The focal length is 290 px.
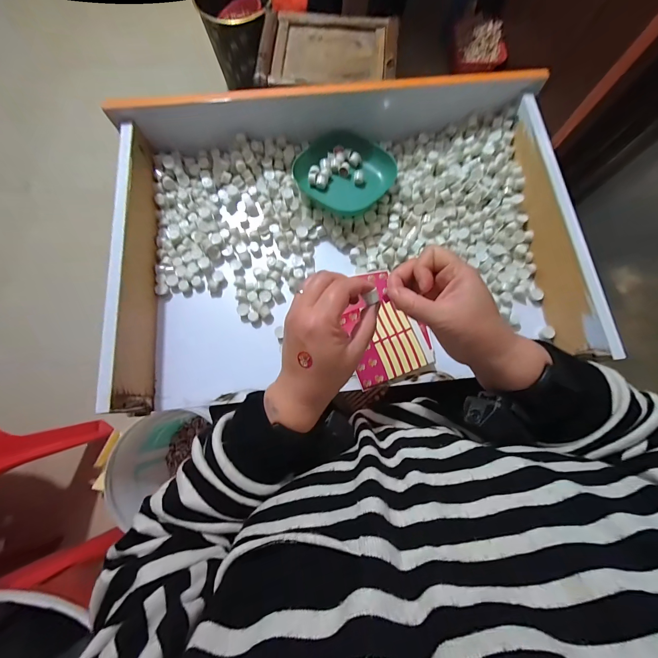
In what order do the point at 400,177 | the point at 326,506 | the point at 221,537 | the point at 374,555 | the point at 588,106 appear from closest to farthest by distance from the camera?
the point at 374,555, the point at 326,506, the point at 221,537, the point at 400,177, the point at 588,106

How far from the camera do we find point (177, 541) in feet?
0.745

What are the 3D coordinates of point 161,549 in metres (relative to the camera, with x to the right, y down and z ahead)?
(-0.126, 0.166, 0.220)

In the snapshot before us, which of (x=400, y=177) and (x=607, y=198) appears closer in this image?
(x=400, y=177)

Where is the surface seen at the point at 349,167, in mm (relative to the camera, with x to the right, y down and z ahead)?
(31, -250, 452)

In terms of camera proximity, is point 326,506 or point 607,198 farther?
point 607,198

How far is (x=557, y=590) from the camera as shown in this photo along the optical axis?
0.154 meters

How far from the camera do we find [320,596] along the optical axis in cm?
16.3

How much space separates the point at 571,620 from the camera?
5.58 inches

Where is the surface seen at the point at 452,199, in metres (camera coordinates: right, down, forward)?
(0.188, -0.197, 0.444)

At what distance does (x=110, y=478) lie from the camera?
586 mm

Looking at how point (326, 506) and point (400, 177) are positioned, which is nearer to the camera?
point (326, 506)

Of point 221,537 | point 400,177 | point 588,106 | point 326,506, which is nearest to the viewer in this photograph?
point 326,506

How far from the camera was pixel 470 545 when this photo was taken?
7.22 inches

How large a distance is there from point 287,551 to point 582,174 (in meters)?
1.185

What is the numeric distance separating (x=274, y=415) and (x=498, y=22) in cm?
155.4

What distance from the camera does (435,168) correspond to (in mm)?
468

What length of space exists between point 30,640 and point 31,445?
1.202 feet

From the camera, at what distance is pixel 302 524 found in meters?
0.208

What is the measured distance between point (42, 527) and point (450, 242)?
1.359 m

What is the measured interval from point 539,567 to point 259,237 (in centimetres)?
45.3

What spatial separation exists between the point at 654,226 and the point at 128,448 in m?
1.371

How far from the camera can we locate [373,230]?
1.432 ft
